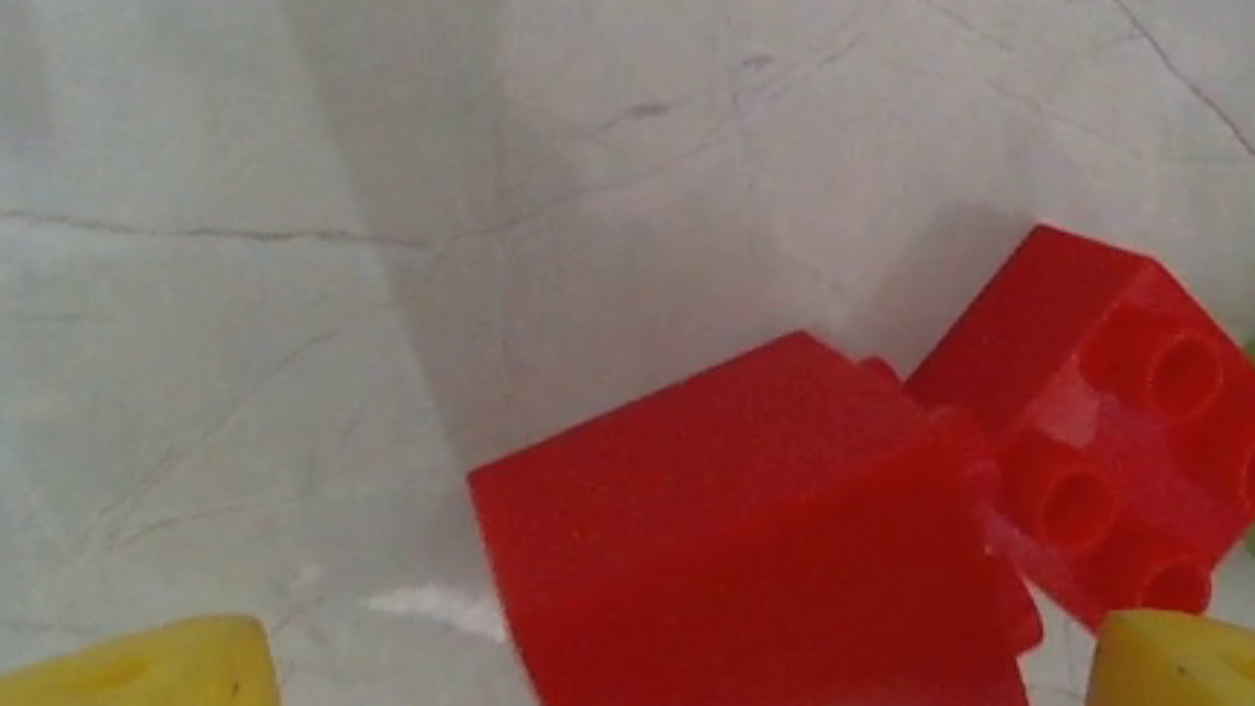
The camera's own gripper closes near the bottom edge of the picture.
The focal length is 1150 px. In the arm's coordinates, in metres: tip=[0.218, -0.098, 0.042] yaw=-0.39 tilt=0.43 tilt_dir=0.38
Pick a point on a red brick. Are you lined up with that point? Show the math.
Red brick: pixel (748, 620)
Where the gripper would land: (681, 673)
Gap right in the picture ≈ 0.004 m
Gap up in the picture ≈ 0.006 m
Picture right, in the arm's axes = (cos(yaw), sin(yaw)) = (cos(-0.39), sin(-0.39)) = (0.925, -0.380)
Picture up, in the arm's axes = (-sin(yaw), cos(yaw)) = (0.380, 0.925)
Move = gap right * picture right + gap up * picture up = 0.004 * (0.925, -0.380) + 0.006 * (0.380, 0.925) = (0.006, 0.004) m
Goal = tip + move = (0.218, -0.098) + (0.006, 0.004) = (0.224, -0.094) m
Distance to move = sqrt(0.006^2 + 0.004^2) = 0.007 m
Lined up (within 0.02 m)? 0.007 < 0.02, so yes
